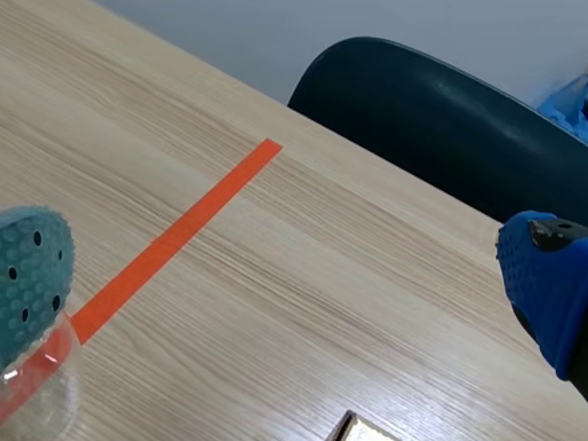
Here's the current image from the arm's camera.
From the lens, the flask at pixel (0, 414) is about 0.250 meters away.
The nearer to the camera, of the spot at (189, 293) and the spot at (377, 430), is the spot at (377, 430).
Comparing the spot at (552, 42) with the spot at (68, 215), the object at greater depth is the spot at (552, 42).
